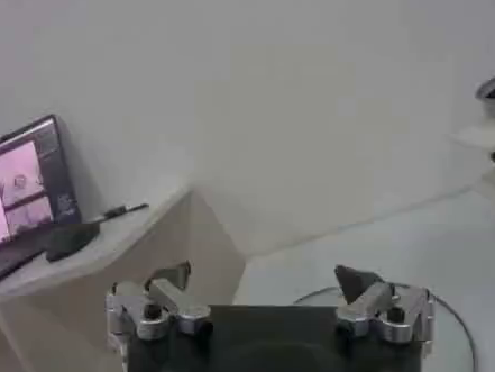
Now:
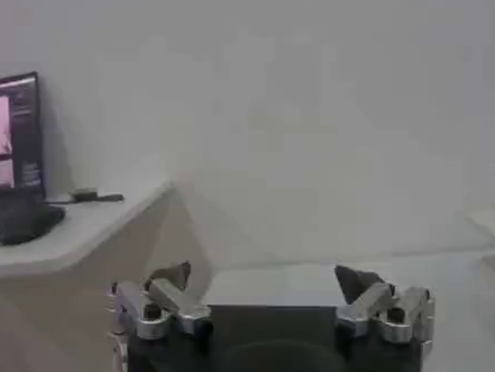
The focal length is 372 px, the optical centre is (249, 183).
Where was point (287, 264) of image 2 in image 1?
[314, 239]
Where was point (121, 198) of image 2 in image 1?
[147, 206]
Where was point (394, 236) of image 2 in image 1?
[410, 190]
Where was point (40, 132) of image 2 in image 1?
[66, 165]
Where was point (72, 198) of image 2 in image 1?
[104, 217]
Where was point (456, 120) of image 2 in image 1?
[443, 65]
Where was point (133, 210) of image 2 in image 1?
[156, 215]
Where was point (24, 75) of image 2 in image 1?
[43, 119]
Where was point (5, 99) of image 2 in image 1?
[31, 144]
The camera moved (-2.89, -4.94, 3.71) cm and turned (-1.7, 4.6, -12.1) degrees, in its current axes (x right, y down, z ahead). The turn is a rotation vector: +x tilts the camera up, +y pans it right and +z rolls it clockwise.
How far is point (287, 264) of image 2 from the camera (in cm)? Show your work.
Same point in image 1: (314, 239)
Lens distortion: small
With the camera's turn undone = (314, 239) rotated by (1.7, -4.6, 12.1) degrees = (272, 236)
Disparity in y = 236 - 264 = -28 px
Pixels from centre = 236 - 183 = 53 px
Depth = (focal length · move down - pixels from centre · move ahead) / disparity = (372 · (-4.94) - 53 · 3.71) / (-28) = (-1837.68 - 196.63) / (-28) = -2034.31 / (-28) = 72.7 cm
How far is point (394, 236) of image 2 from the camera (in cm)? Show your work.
Same point in image 1: (410, 190)
Lens distortion: small
With the camera's turn undone = (410, 190) rotated by (1.7, -4.6, 12.1) degrees = (372, 208)
Disparity in y = 208 - 236 = -28 px
Pixels from centre = 208 - 183 = 25 px
Depth = (focal length · move down - pixels from centre · move ahead) / disparity = (372 · (-4.94) - 25 · 3.71) / (-28) = (-1837.68 - 92.75) / (-28) = -1930.43 / (-28) = 68.9 cm
